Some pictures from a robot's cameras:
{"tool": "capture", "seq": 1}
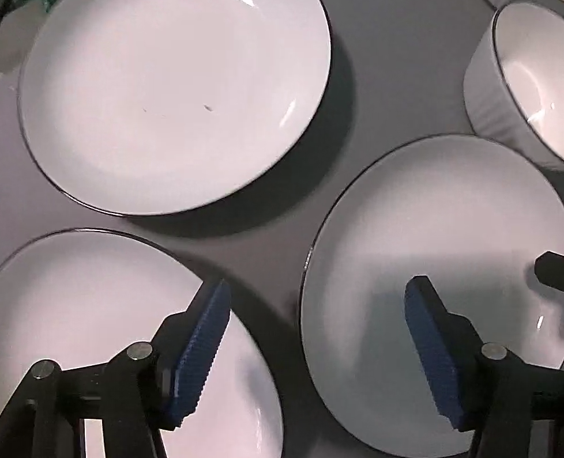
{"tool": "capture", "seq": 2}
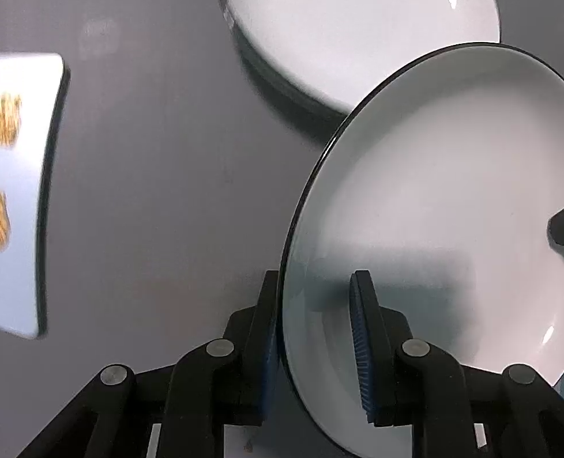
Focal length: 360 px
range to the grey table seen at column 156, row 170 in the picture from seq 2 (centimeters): 17.4
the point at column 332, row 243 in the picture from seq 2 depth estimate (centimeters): 11.9
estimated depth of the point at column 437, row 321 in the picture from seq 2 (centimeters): 13.6
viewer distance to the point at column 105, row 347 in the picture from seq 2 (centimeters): 17.3
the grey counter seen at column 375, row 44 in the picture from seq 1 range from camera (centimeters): 20.4
